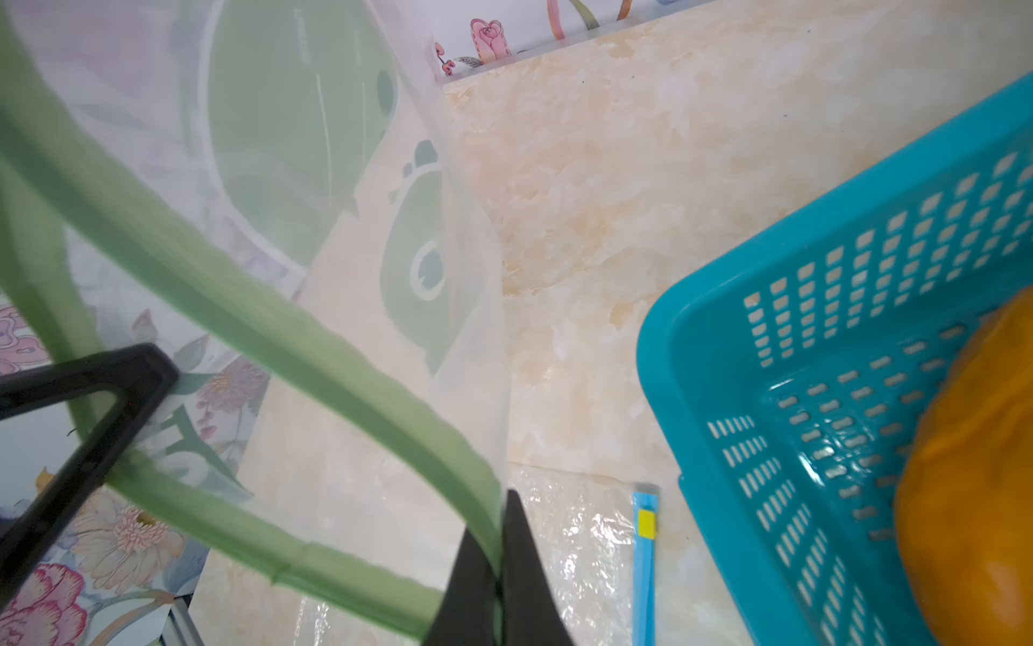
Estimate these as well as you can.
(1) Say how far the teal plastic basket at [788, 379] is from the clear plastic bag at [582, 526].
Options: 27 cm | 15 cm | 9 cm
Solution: 15 cm
